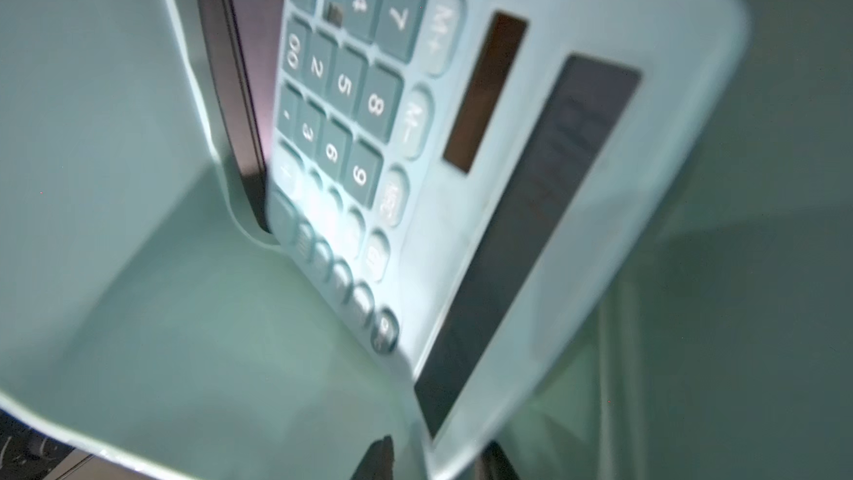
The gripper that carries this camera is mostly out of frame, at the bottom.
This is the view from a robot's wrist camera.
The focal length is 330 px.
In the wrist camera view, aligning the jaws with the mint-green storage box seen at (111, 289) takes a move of 5.0 inches left and 1.0 inches up.
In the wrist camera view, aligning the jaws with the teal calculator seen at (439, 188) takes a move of 0.0 inches left and 2.7 inches up.
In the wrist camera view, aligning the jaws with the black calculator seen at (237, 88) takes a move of 3.5 inches left and 3.6 inches up.
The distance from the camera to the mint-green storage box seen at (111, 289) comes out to 5.0 inches.
